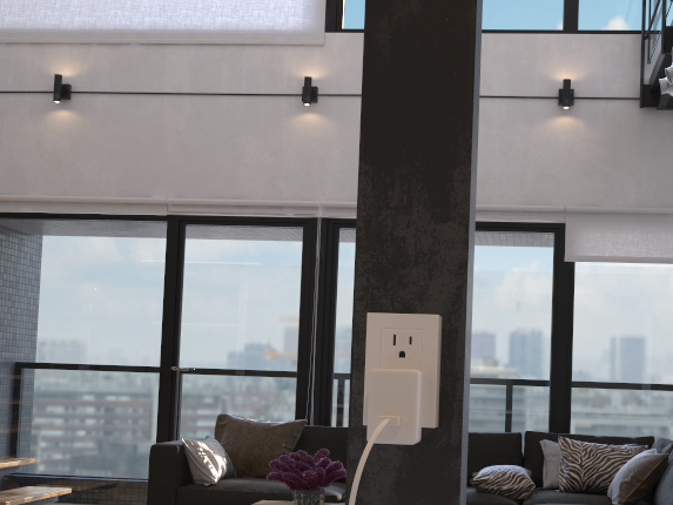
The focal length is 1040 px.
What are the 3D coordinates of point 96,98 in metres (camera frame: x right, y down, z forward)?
(-1.62, -1.05, 7.40)

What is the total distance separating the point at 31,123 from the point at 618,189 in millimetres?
4015

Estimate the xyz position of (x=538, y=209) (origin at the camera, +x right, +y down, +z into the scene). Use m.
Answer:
(1.31, -0.28, 6.71)

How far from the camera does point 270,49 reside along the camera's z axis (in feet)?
23.7

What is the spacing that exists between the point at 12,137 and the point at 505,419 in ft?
12.7

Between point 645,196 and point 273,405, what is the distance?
2.81 metres

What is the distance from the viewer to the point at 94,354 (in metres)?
7.24

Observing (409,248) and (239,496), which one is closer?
(409,248)

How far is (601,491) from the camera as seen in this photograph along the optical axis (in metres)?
5.61

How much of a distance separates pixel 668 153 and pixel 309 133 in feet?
7.79

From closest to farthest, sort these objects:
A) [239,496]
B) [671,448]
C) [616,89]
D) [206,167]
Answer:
[671,448], [239,496], [616,89], [206,167]

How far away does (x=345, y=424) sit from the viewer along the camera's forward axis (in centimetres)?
688

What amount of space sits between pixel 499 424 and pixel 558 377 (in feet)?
1.62

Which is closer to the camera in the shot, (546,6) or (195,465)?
(195,465)

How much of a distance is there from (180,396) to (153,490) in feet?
4.70

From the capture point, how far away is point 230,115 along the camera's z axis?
7.22 m

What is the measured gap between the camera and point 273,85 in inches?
283

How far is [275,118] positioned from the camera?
7160 mm

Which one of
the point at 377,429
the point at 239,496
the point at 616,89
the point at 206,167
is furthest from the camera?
the point at 206,167

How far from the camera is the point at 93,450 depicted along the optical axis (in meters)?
7.15

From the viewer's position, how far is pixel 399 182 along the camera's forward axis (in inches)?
36.3

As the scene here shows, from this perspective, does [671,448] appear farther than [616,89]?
No

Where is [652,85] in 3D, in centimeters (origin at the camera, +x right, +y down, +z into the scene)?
(200, -106, 652)
